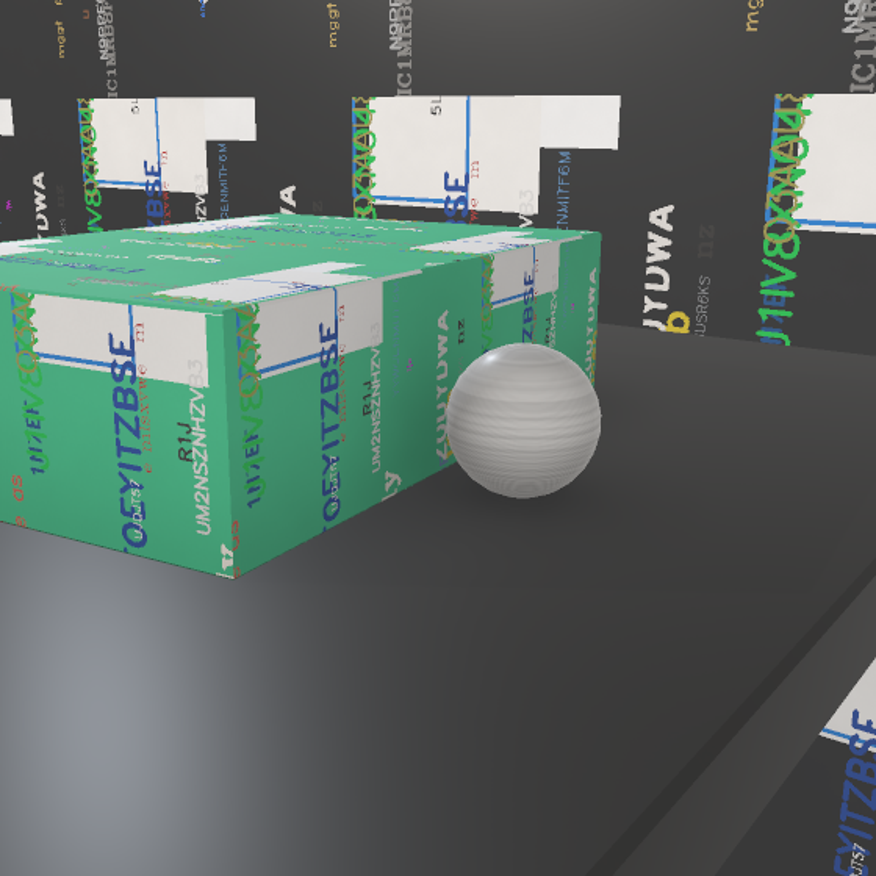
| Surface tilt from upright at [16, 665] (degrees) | 90 |
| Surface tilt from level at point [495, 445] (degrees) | 86 |
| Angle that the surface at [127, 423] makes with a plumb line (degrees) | 0 |
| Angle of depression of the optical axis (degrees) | 16 |
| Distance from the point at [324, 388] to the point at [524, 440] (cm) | 5.4 |
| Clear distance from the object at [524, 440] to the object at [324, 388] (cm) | 0.8 |
